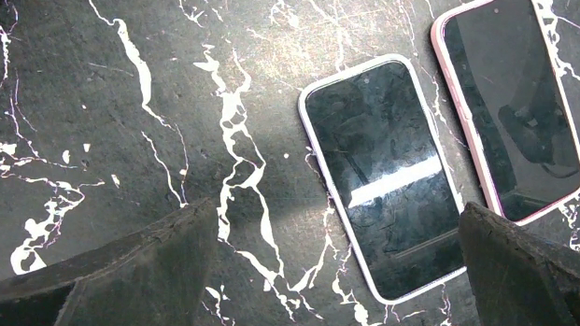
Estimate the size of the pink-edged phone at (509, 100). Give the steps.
True size ≈ 15.2 cm
Edge pixels: (476, 0), (547, 212)
Size in pixels = √((547 - 476)² + (212 - 0)²) = 224 px
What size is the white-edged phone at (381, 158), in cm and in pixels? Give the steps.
True size ≈ 15.1 cm
Edge pixels: (349, 69), (428, 288)
Size in pixels = √((428 - 349)² + (288 - 69)²) = 233 px
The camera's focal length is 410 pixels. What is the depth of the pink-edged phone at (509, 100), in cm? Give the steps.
Depth = focal length · true size / size in pixels = 410 · 15.2 / 224 = 27.8 cm
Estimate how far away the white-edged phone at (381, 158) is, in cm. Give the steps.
Depth = focal length · true size / size in pixels = 410 · 15.1 / 233 = 26.6 cm
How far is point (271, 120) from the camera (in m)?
0.246
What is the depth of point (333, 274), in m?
0.264
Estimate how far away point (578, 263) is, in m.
0.088
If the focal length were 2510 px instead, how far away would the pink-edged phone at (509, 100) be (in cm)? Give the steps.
Depth = focal length · true size / size in pixels = 2510 · 15.2 / 224 = 170.3 cm
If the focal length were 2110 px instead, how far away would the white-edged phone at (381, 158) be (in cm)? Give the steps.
Depth = focal length · true size / size in pixels = 2110 · 15.1 / 233 = 136.7 cm
